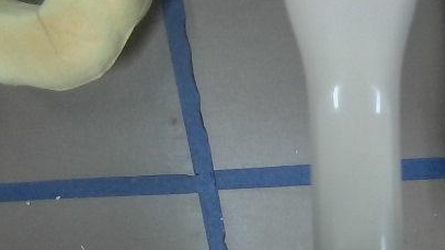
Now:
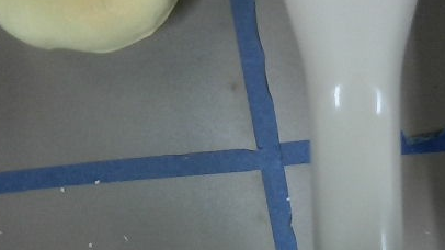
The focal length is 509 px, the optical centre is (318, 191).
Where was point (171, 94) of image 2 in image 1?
[121, 125]
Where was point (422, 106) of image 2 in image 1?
hidden
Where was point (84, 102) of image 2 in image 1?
[47, 129]
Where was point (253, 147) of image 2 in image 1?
[191, 173]
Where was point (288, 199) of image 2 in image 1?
[222, 218]
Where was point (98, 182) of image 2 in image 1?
[58, 198]
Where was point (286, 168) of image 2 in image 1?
[220, 192]
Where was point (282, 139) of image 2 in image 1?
[216, 167]
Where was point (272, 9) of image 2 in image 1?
[205, 58]
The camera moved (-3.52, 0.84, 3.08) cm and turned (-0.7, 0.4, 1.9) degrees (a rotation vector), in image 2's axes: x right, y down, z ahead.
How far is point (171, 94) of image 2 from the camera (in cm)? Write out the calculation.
Same point in image 1: (121, 125)
Lens distortion: small
Corrected for the turn = (121, 125) rotated by (0.7, -0.4, -1.9) degrees = (114, 125)
Disparity in x = 114 - 171 = -57 px
Pixels from centre = 114 - 318 = -204 px
Depth = (focal length * move right - pixels from centre * move ahead) / disparity = (509 * (-3.52) - (-204) * 3.08) / (-57) = (-1791.68 - (-628.32)) / (-57) = -1163.36 / (-57) = 20.4 cm
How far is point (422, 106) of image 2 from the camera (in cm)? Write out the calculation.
Same point in image 1: hidden, so can't triangulate
Depth by eye: about 19.2 cm
